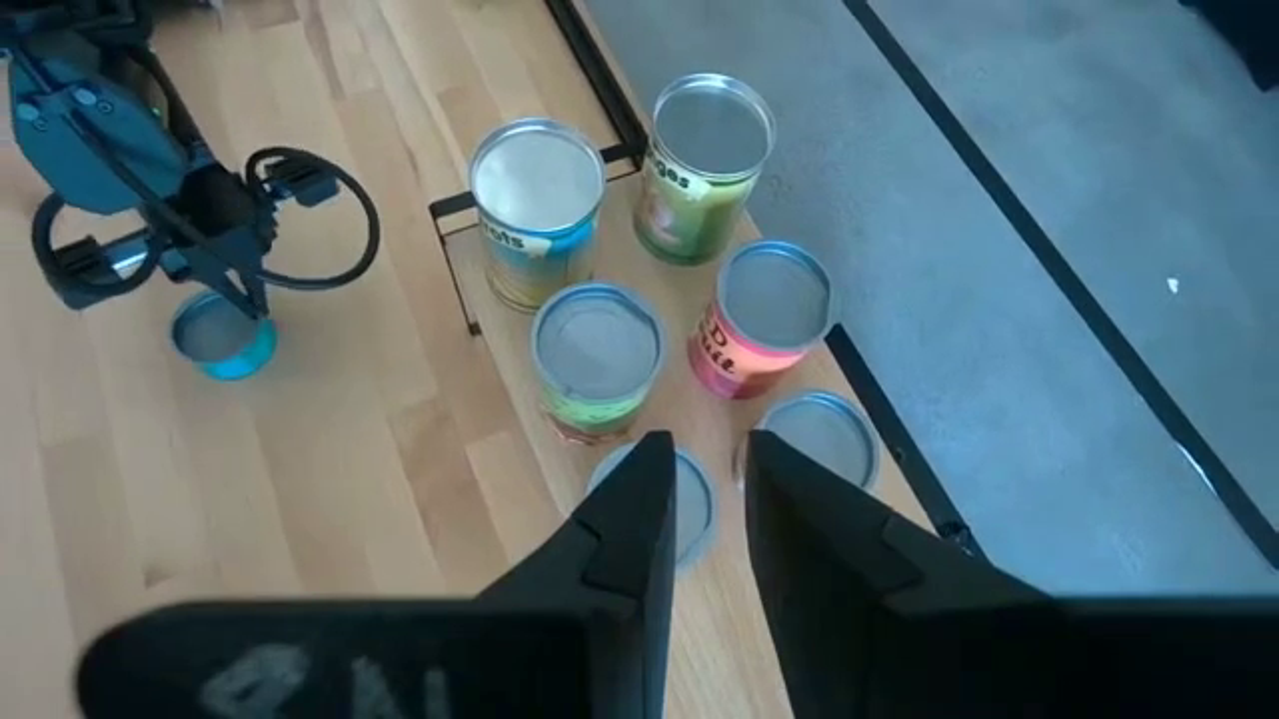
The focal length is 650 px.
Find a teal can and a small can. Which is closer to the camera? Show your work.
Teal can: pixel (224, 340), depth ≈ 49.8 cm
Small can: pixel (770, 310), depth ≈ 33.7 cm
Compare the depths: 33.7 < 49.8
Answer: small can
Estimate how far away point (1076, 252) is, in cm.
170.7
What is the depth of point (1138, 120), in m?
1.907
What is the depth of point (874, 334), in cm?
152.7
